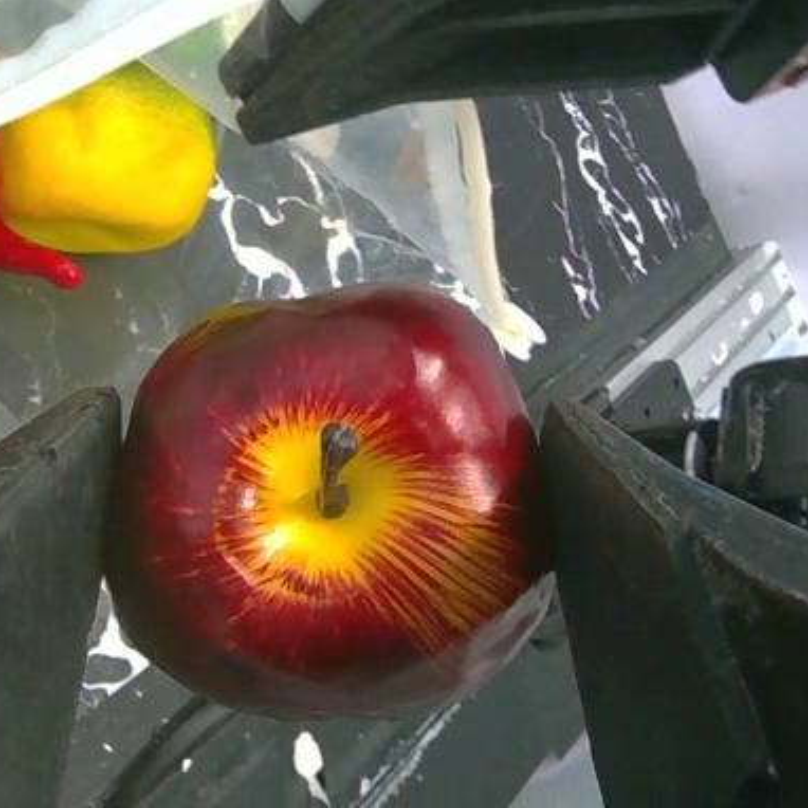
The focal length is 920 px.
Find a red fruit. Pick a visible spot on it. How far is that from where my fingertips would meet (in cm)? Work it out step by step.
Where the fingertips would meet: at (328, 418), depth ≈ 14.9 cm
Red fruit: at (324, 538), depth ≈ 12.5 cm
Forward = object depth - fingertip depth = 12.5 - 14.9 = -2.4 cm
Right of the fingertips ≈ 0.0 cm
Down from the fingertips ≈ 1.3 cm
Distance = √(forward² + right² + down²) = √((-2.4)² + 0.0² + 1.3²) = 2.7 cm
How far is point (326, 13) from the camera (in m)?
0.13
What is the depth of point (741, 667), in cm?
7.7
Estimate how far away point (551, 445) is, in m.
0.14
